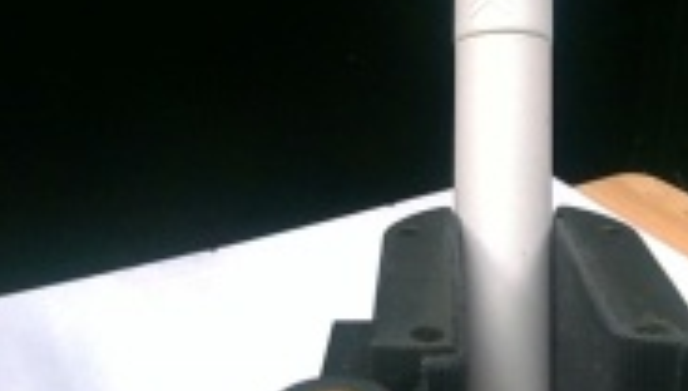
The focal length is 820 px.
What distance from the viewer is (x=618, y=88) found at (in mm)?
1317

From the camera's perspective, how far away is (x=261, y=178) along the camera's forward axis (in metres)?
0.901

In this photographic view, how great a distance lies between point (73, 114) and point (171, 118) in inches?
3.63

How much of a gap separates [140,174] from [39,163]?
0.094m

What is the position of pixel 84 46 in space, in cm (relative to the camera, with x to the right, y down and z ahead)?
(-23.7, -13.6, 78.1)

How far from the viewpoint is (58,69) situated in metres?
0.776

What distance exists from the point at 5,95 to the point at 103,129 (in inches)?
3.53

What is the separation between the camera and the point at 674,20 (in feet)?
4.360

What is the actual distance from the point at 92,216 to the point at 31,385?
43.7 cm

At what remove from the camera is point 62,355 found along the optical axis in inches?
16.78

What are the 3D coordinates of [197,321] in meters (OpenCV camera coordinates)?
(-0.079, 0.069, 0.451)

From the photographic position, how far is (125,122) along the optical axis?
817mm

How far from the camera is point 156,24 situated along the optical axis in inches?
31.71

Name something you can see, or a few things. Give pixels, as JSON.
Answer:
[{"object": "marker", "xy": [505, 129]}]

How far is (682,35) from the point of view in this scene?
1.352 m
